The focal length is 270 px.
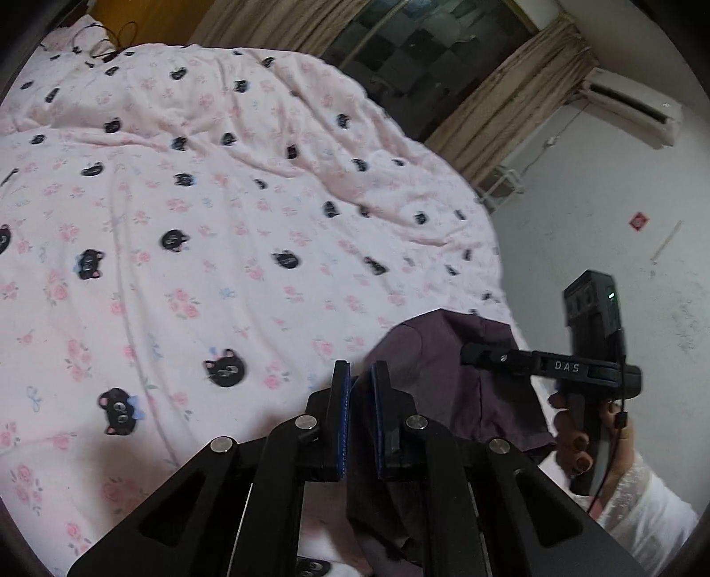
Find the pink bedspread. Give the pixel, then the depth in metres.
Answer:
(212,248), 0.232 metres

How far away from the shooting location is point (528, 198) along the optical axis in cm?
155.4

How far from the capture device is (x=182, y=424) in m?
0.128

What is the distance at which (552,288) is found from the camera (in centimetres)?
127.4

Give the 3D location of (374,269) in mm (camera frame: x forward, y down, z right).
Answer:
(367, -41, 25)

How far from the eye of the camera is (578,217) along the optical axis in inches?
46.96

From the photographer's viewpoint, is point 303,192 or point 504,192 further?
point 504,192

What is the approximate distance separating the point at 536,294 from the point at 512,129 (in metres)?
1.204

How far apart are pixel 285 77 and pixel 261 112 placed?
127 millimetres

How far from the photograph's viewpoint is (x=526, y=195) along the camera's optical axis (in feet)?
5.138

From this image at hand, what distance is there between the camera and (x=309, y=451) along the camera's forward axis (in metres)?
0.067

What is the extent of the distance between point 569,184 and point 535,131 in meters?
0.664

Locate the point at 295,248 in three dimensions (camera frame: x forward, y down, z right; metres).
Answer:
(0.309, -0.060, -0.071)

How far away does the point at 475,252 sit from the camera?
63.5 centimetres

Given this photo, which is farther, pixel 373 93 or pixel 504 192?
pixel 504 192

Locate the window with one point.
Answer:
(426, 48)

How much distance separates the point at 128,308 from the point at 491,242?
783 mm

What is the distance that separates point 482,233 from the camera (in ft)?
2.155

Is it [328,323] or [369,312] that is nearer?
[328,323]
